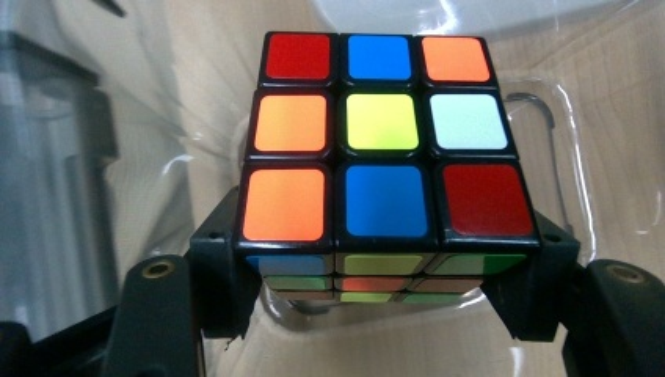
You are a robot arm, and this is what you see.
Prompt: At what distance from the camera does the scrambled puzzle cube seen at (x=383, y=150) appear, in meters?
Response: Approx. 0.074 meters

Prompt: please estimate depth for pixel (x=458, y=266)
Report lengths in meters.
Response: Approx. 0.072 meters

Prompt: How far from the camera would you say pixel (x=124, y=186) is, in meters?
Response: Approx. 0.193 meters

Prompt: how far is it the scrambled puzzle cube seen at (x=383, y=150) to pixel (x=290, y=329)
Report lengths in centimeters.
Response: Approx. 14.6 centimeters

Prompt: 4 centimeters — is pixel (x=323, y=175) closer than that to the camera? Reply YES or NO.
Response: NO

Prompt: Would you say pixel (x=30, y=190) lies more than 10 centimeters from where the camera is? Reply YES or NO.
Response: YES

